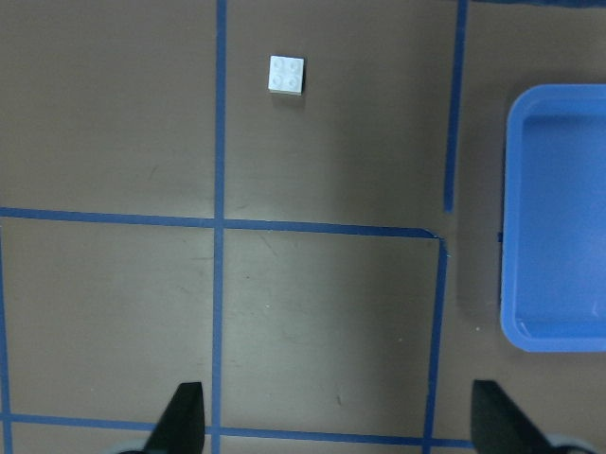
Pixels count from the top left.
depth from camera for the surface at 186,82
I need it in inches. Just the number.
17.7
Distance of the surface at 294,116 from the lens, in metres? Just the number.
0.454
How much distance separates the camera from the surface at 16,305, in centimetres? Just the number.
48.3
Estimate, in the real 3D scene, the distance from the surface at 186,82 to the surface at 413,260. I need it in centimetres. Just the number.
30.2
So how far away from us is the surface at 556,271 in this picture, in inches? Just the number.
18.5
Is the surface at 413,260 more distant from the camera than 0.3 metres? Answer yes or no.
yes
